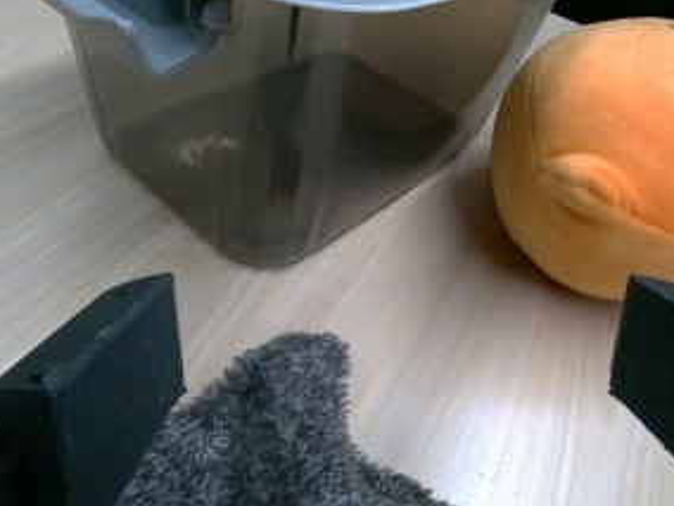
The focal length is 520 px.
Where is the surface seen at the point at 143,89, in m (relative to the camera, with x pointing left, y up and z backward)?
(0.072, 0.061, -0.195)

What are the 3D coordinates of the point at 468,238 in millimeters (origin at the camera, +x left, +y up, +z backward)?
(-67, 7, -259)

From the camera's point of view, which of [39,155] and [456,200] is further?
[456,200]

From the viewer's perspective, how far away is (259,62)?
149 mm

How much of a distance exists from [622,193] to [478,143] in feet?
0.503

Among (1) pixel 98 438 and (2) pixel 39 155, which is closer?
(1) pixel 98 438

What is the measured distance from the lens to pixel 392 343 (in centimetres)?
20.7

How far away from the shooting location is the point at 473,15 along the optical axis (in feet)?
0.635

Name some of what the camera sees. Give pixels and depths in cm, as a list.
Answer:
- cloth [302, 478]: 12.0 cm
- plush toy [641, 157]: 17.6 cm
- smoky grey container [285, 157]: 17.7 cm

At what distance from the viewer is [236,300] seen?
8.17 inches

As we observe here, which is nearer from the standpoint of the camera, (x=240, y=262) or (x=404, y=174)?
(x=240, y=262)

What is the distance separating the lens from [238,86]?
0.159 m

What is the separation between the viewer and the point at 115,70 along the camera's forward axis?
20.1cm

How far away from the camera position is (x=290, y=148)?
0.570 feet

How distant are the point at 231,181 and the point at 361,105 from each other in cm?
5.5

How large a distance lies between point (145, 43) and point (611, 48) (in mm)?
169

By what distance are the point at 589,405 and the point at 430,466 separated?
0.077m

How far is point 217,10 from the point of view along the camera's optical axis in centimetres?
13.5
